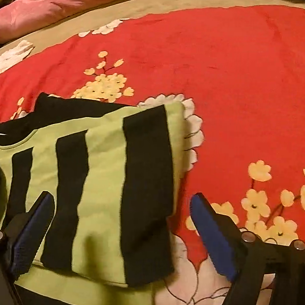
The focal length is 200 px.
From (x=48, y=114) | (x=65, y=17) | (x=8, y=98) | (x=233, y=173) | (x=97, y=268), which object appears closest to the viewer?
(x=97, y=268)

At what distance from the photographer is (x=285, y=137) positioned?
17.4 centimetres

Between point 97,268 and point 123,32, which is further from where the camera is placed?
point 123,32

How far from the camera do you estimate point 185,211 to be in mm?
164

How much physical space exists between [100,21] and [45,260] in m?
0.542

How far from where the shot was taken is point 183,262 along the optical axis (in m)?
0.140

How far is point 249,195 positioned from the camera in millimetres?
158

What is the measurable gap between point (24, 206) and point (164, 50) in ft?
0.950

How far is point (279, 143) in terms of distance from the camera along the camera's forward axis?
17.4cm

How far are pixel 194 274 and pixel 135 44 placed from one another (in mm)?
328

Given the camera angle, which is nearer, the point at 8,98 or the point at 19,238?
the point at 19,238

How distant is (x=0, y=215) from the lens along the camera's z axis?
0.189m

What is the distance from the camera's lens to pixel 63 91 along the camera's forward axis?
0.934ft

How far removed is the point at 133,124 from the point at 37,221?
13.0cm

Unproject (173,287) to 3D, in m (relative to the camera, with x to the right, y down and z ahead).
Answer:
(0.020, 0.104, 0.130)

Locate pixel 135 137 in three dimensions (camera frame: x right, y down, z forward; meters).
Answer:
(-0.016, -0.014, 0.189)

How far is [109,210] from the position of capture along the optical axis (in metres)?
0.157
